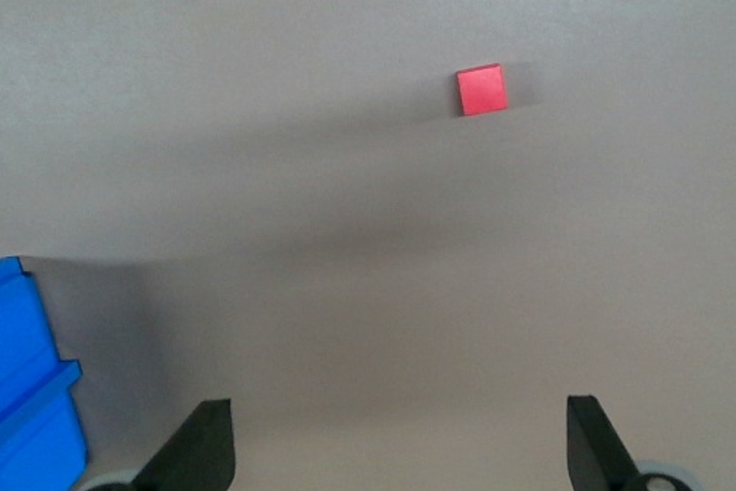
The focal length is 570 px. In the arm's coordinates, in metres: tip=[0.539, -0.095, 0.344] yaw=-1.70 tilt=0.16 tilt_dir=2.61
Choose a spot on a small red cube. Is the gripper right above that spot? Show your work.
Small red cube: at (483, 90)
Spot straight below the gripper: (447, 165)
Error right in the picture ~ 0.031 m
Error up in the picture ~ 0.067 m
Picture right, in the arm's axes = (cos(yaw), sin(yaw)) = (cos(-1.70), sin(-1.70)) = (-0.129, -0.992)
Picture up, in the arm's axes = (-sin(yaw), cos(yaw)) = (0.992, -0.129)
Move = error right * picture right + error up * picture up = 0.031 * (-0.129, -0.992) + 0.067 * (0.992, -0.129) = (0.062, -0.039) m
Goal = tip + move = (0.539, -0.095) + (0.062, -0.039) = (0.601, -0.134) m
Distance to move = sqrt(0.062**2 + (-0.039)**2) = 0.073 m
Lined up (within 0.02 m)? 0.073 >= 0.02, so no
